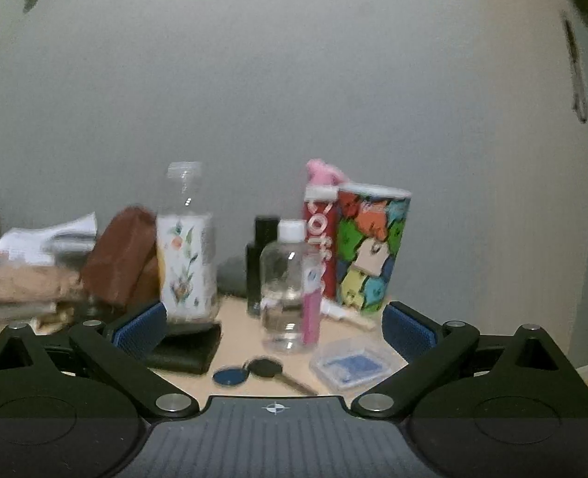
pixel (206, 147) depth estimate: 57.2 centimeters
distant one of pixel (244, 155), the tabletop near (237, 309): Pixel (244, 155)
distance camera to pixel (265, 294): 31.9 centimeters
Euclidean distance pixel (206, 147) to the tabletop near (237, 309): 29.7 centimeters
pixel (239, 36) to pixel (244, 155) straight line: 22.1 centimeters
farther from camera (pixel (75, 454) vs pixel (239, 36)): Pixel (239, 36)
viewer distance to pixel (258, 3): 52.4 centimeters
